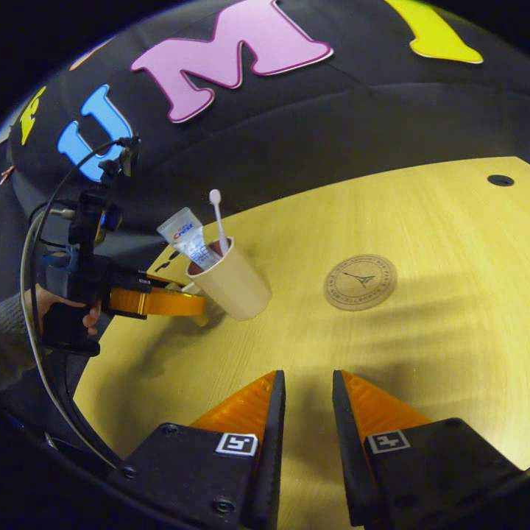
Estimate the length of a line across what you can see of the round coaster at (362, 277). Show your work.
Physical size ~ 9.3 cm
Edges: (324, 292), (395, 272)
Size in pixels = sqrt((395 - 324)**2 + (292 - 272)**2) = 74 px
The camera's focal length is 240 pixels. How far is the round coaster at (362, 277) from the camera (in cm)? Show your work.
Distance = focal length * physical size / size in pixels = 240 * 9.3 / 74 = 30.2 cm
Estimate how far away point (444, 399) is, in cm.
14.0
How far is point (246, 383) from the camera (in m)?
0.237
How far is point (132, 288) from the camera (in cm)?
20.3
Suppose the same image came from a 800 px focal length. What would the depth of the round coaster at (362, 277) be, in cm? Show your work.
Distance = focal length * physical size / size in pixels = 800 * 9.3 / 74 = 100.5 cm
